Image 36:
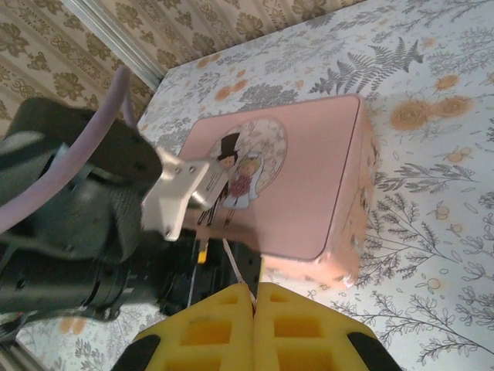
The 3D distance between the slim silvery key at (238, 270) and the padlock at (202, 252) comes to 3.4 cm.
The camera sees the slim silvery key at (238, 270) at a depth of 23.6 cm.
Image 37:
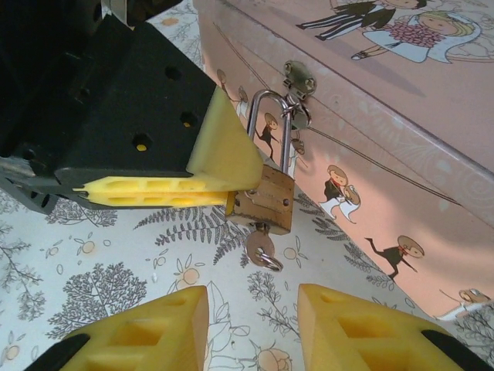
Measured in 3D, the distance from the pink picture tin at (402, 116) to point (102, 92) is 10.5 cm.
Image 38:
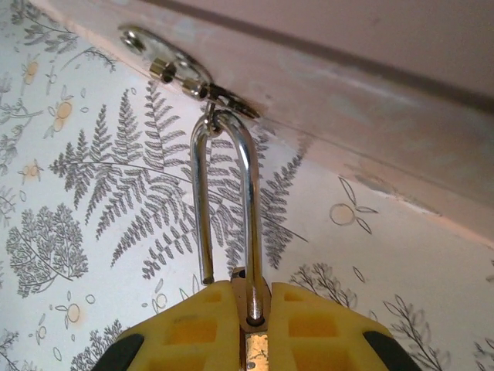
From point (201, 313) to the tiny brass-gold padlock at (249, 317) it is 1.2 cm.
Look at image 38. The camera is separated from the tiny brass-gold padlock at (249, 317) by 7.6 cm.
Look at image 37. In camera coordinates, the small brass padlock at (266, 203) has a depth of 12.6 cm.
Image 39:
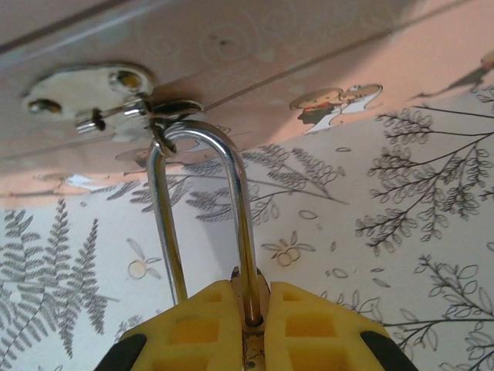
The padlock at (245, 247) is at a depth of 8.1 cm.
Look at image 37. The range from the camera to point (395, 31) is 16.2 cm.
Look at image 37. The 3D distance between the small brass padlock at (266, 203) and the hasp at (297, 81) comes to 6.4 cm.
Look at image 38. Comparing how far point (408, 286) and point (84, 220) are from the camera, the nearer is point (408, 286).
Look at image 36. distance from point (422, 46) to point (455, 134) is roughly 15.8 cm
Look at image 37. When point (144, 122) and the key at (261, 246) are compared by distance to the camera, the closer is point (144, 122).
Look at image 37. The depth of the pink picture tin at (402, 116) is 11.3 cm.
